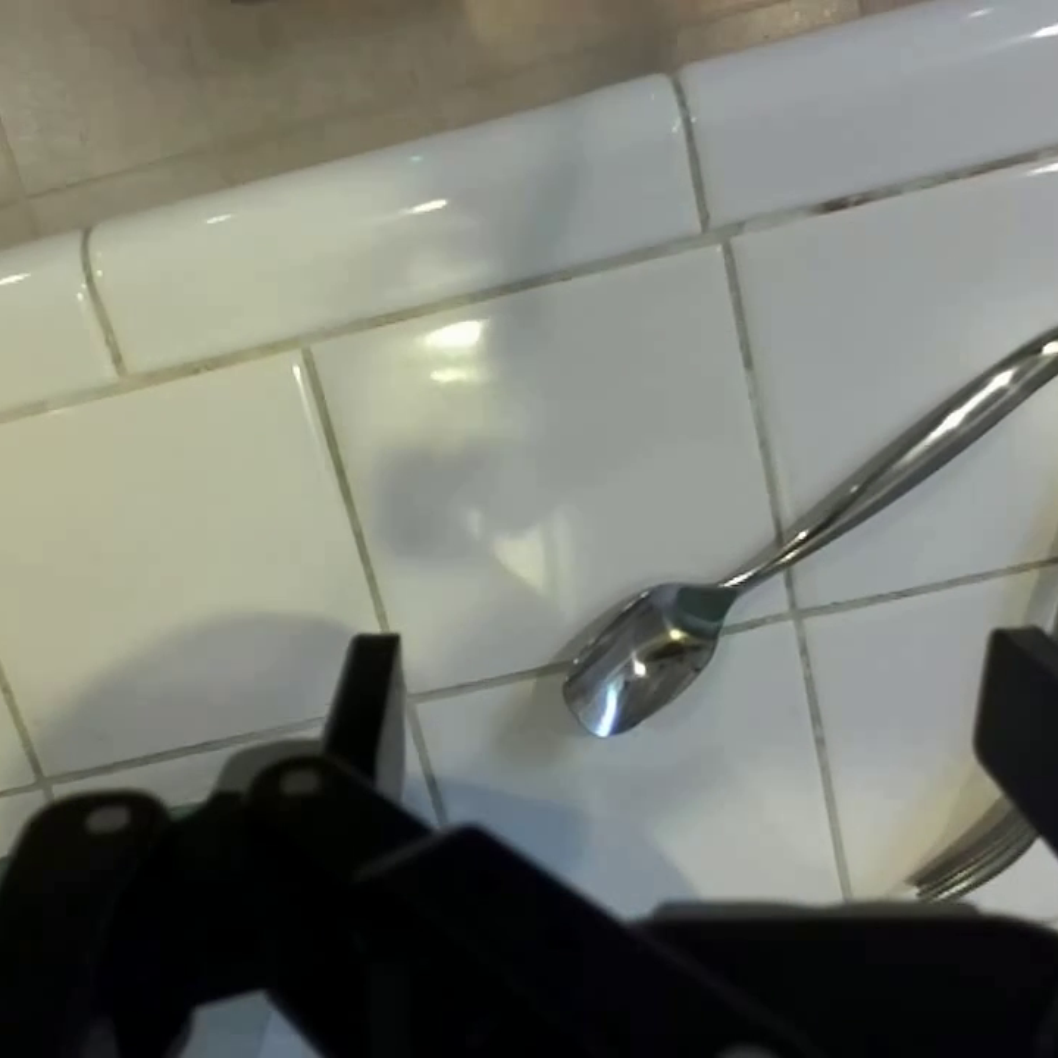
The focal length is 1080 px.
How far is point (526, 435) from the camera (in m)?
0.291
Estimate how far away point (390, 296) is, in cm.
28.3
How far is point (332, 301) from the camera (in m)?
0.284
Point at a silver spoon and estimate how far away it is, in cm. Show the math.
Pixel: (642, 659)
Edge pixels: (575, 714), (981, 373)
Apparent span = sqrt((981 - 575)**2 + (714 - 373)**2) = 530 px
Actual span ~ 14.0 cm
Depth = focal length * actual span / apparent span = 1080 * 14.0 / 530 = 28.5 cm
